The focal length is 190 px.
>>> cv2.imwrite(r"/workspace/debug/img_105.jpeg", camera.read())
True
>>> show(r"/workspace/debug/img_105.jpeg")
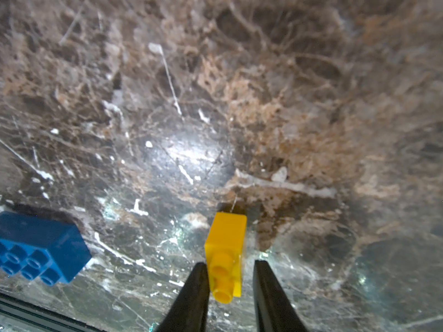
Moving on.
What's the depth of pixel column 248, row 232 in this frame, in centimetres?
I'd estimate 9.6cm.

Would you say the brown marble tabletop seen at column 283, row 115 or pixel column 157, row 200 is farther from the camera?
Looks like pixel column 157, row 200.

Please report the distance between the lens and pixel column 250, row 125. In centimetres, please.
Estimated at 7.1cm.

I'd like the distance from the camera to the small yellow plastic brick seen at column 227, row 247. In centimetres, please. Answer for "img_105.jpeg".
Roughly 7.8cm from the viewpoint.

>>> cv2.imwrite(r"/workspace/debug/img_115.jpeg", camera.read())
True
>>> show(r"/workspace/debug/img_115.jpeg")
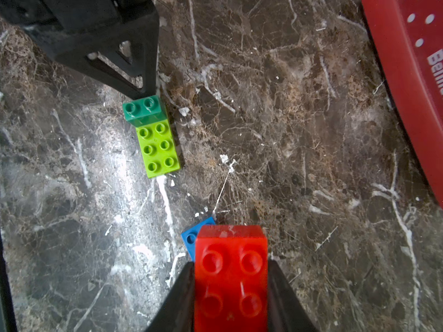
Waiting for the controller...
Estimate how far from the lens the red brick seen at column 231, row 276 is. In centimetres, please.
7.8cm or so.

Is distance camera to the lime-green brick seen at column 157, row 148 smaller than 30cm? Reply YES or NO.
YES

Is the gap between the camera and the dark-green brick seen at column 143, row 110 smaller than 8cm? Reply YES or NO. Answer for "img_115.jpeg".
NO

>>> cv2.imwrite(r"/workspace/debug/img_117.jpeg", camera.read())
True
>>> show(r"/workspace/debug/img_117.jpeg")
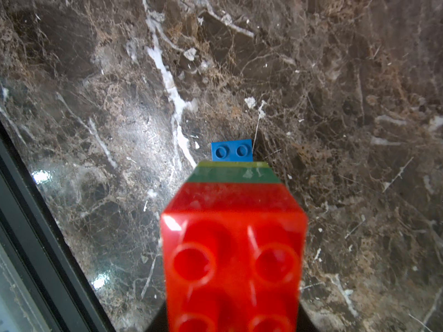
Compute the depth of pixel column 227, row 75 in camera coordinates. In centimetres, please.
Roughly 15.6cm from the viewpoint.

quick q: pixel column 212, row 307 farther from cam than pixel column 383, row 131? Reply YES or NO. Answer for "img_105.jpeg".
YES

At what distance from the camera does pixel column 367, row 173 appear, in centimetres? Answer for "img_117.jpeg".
Its depth is about 14.9cm.

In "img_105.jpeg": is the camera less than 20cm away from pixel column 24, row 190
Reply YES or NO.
YES

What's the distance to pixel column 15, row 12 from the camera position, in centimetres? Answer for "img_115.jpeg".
Its depth is about 8.5cm.

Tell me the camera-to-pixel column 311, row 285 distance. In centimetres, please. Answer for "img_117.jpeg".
That's 16.6cm.

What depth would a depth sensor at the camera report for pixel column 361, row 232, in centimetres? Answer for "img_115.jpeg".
Somewhere near 19.3cm.

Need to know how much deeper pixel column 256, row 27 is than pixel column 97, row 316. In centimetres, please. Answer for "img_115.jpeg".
Looks like 3.1cm.

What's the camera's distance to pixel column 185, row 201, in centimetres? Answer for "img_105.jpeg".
Looks like 9.7cm.

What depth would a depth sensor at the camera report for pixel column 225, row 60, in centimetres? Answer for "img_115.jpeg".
It's roughly 20.6cm from the lens.

